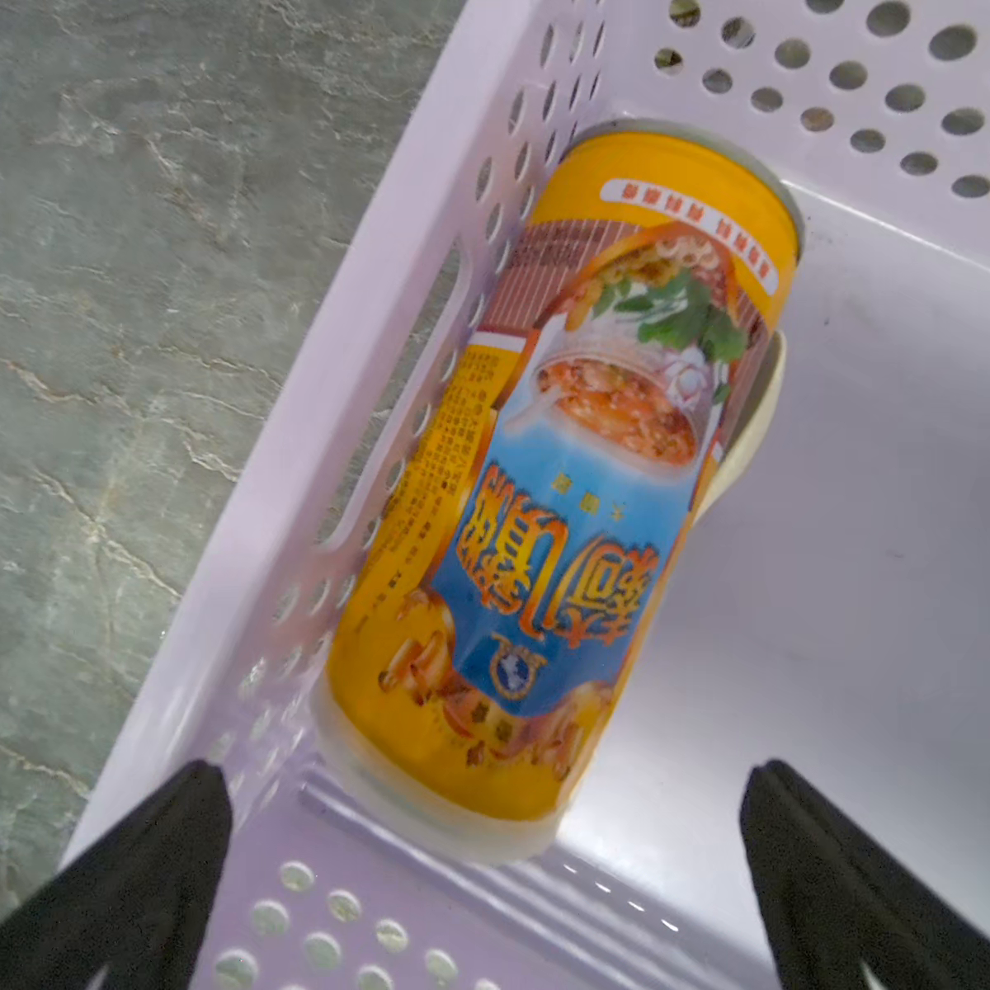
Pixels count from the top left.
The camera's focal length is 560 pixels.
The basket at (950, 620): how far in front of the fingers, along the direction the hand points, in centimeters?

6.6 cm ahead.

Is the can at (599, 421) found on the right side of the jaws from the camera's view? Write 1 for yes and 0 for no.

1

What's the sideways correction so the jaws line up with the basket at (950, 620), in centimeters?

About 13.6 cm right.

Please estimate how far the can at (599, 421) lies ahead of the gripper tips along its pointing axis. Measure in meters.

The can at (599, 421) is 0.042 m ahead.

